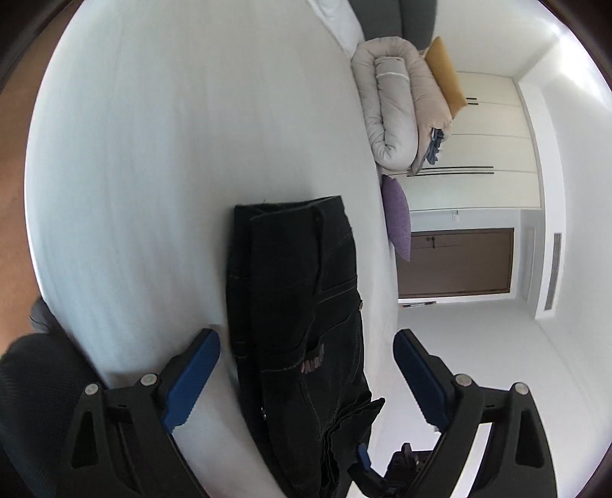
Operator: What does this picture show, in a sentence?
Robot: It shows a sideways view of a bedroom where a gripper is close to a folded black garment on a white bed.
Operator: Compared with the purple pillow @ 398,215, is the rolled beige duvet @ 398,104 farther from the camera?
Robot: No.
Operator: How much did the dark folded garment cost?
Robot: Can't tell from the photo.
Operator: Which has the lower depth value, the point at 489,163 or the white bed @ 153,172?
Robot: The white bed @ 153,172.
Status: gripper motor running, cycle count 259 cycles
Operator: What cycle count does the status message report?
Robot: The status message reports 259 cycles.
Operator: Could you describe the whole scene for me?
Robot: A folded dark garment lies on a white bed, with a gripper's blue-padded fingers near it. Further along are a rolled beige duvet and some cushions, including a purple one and a mustard one. Cream cupboards, a brown door and white walls are in the background, and the view is tilted on its side.
